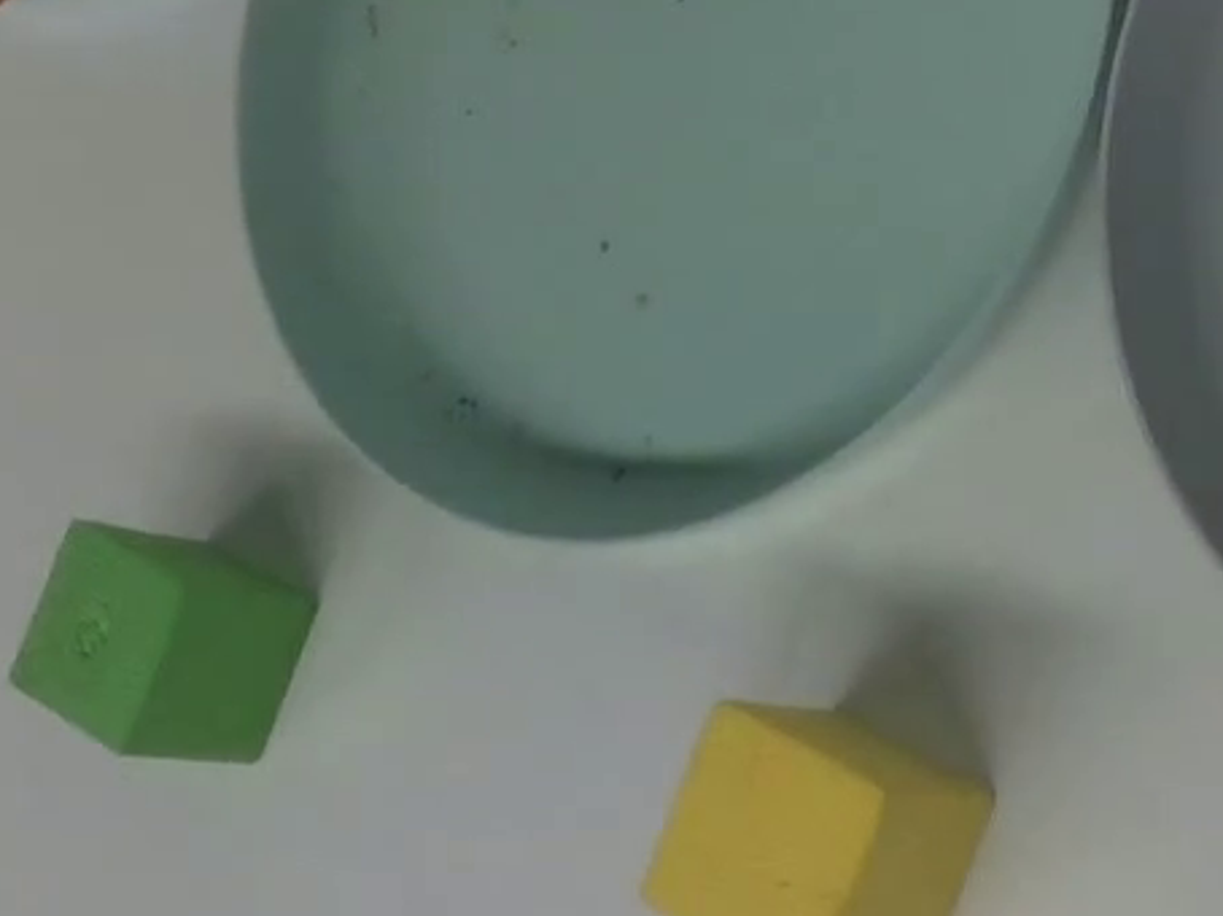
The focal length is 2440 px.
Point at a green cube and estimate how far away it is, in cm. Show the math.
Pixel: (168, 631)
Opposite edges: (41, 601), (284, 697)
Size in the image = √((284 - 41)² + (697 - 601)²) = 261 px
Physical size ≈ 4.9 cm
Depth = focal length · physical size / size in the image = 2440 · 4.9 / 261 = 45.8 cm
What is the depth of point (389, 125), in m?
0.478
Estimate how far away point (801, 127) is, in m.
0.426
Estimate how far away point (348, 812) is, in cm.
46.2
